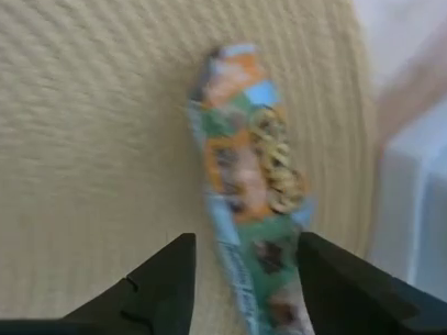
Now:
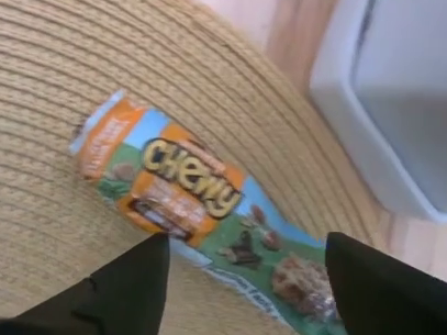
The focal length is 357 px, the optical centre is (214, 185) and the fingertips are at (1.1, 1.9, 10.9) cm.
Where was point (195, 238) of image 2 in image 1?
[244, 214]
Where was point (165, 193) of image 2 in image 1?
[247, 160]
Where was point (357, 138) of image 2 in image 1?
[398, 211]
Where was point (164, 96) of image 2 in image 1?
[282, 76]
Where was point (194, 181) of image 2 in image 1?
[275, 166]
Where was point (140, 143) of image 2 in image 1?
[255, 101]
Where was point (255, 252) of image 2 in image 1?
[282, 259]
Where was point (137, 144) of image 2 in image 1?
[252, 101]
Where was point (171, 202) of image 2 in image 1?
[247, 171]
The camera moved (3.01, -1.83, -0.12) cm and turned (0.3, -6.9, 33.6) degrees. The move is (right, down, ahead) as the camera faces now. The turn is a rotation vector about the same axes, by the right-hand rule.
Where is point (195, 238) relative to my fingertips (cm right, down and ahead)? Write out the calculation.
Same point in image 1: (244, 214)
Lens distortion: small
Corrected for the turn = (244, 214) rotated by (-0.3, 6.9, -33.6) degrees = (297, 182)
Shift in x = 297 - 195 = 102 px
Pixels from centre = 297 - 214 = 83 px
Depth = (focal length × move right - pixels from centre × move ahead) / shift = (357 × 3.01 - 83 × (-0.12)) / 102 = (1074.57 - (-9.96)) / 102 = 1084.53 / 102 = 10.6 cm
Right of the camera = (x - centre x) × depth / focal length = (195 - 214) × 10.6 / 357 = -0.6 cm
Down from the camera = (y - centre y) × depth / focal length = (238 - 185) × 10.6 / 357 = 1.6 cm
Offset = (right, down, depth) - fingertips = (-0.6, 1.6, 10.6) - (1.1, 1.9, 10.9) = (-1.7, -0.3, -0.3) cm
Would closing now pinch that exact spot? yes
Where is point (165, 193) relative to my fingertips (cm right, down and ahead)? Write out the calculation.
Same point in image 1: (247, 160)
Lens distortion: small
Corrected for the turn = (247, 160) rotated by (-0.3, 6.9, -33.6) degrees = (269, 135)
Shift in x = 269 - 165 = 104 px
Pixels from centre = 269 - 214 = 55 px
Depth = (focal length × move right - pixels from centre × move ahead) / shift = (357 × 3.01 - 55 × (-0.12)) / 104 = (1074.57 - (-6.6)) / 104 = 1081.17 / 104 = 10.4 cm
Right of the camera = (x - centre x) × depth / focal length = (165 - 214) × 10.4 / 357 = -1.4 cm
Down from the camera = (y - centre y) × depth / focal length = (193 - 185) × 10.4 / 357 = 0.2 cm
Offset = (right, down, depth) - fingertips = (-1.4, 0.2, 10.4) - (1.1, 1.9, 10.9) = (-2.5, -1.7, -0.5) cm
Would closing now pinch that exact spot? maybe
